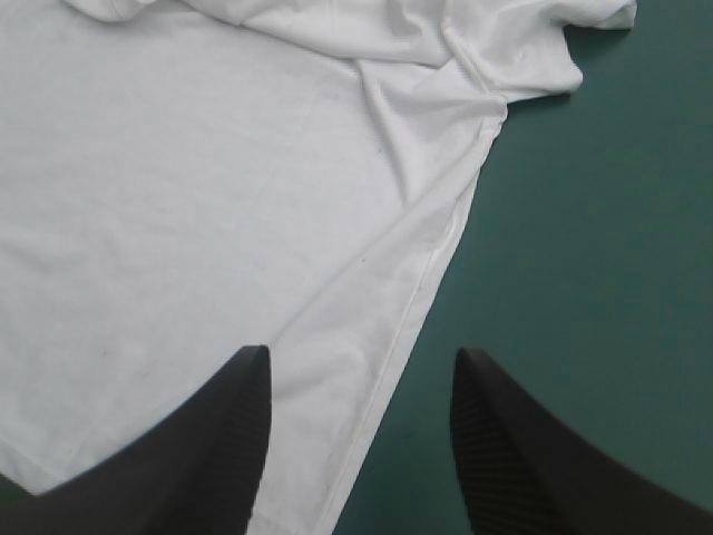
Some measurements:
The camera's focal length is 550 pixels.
lens-to-T-shirt near (x=168, y=201) distance = 431 mm
viewer distance to pixel (x=115, y=120) = 460 mm
pixel (x=255, y=385) depth estimate = 104 mm
further back: pixel (x=393, y=39) or pixel (x=373, y=458) = pixel (x=393, y=39)
